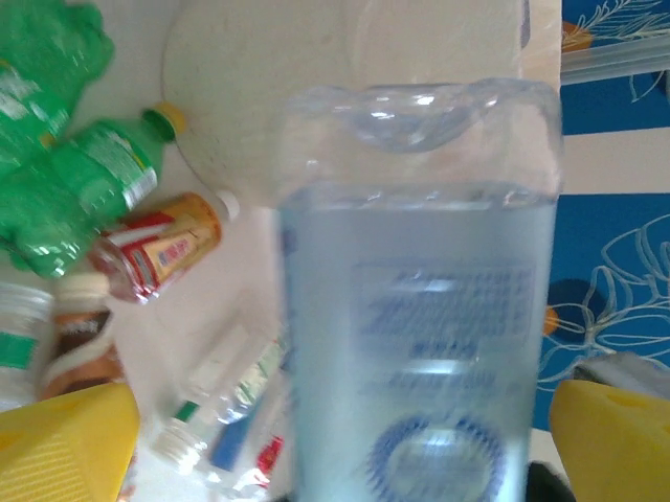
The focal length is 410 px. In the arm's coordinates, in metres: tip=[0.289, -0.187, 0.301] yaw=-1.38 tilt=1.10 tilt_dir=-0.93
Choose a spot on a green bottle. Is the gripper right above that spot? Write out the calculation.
Green bottle: at (59, 199)
Where the gripper would land: left of the picture
Error right in the picture ≈ 0.054 m
Error up in the picture ≈ 0.062 m
Picture right, in the arm's axes = (cos(yaw), sin(yaw)) = (cos(-1.38), sin(-1.38)) = (0.190, -0.982)
Picture up, in the arm's axes = (-sin(yaw), cos(yaw)) = (0.982, 0.190)
Move = error right × picture right + error up × picture up = 0.054 × (0.190, -0.982) + 0.062 × (0.982, 0.190) = (0.071, -0.041) m
New position = tip + move = (0.289, -0.187) + (0.071, -0.041) = (0.360, -0.228) m
Length of the move = √(0.071² + (-0.041)²) = 0.082 m
Lined up (within 0.02 m)? 0.082 ≥ 0.02, so no
